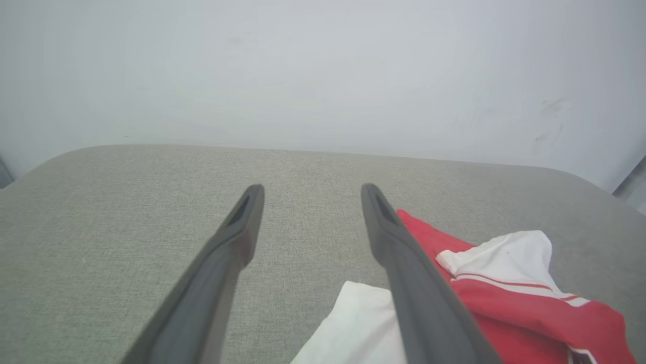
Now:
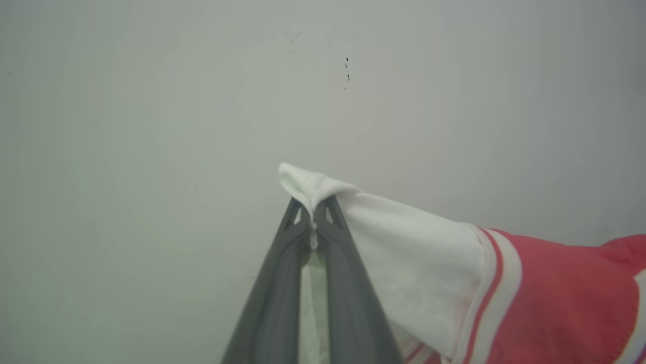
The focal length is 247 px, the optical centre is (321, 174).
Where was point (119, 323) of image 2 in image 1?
[102, 73]
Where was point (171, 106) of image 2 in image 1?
out of view
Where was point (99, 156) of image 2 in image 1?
out of view
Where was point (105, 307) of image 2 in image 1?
[88, 53]
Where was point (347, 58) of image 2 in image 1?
out of view
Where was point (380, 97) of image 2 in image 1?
out of view
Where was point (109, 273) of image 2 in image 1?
[92, 16]
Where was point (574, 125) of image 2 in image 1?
out of view
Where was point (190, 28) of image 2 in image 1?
out of view
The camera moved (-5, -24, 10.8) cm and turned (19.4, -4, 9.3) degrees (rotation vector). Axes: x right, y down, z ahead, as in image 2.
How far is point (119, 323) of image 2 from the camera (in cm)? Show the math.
Same point in image 1: (102, 73)
Lens distortion: too large to triangulate
Depth by eye ≈ 44.7 cm
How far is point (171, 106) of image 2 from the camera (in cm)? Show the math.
Same point in image 1: out of view, so can't triangulate
Depth by eye ≈ 38.8 cm
